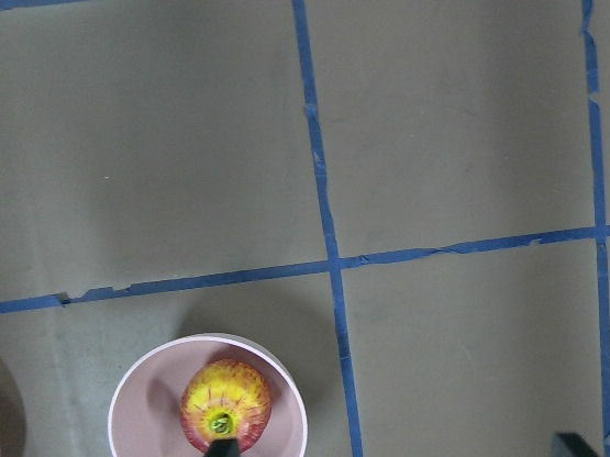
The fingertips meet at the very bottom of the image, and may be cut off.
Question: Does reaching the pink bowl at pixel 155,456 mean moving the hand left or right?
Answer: left

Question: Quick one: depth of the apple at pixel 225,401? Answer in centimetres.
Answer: 38.4

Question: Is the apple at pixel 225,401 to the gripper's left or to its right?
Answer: left

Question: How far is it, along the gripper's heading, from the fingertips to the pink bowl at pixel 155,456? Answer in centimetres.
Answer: 24.8

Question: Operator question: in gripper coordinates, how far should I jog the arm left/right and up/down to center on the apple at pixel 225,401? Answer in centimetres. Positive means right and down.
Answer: (-11.0, 6.7)

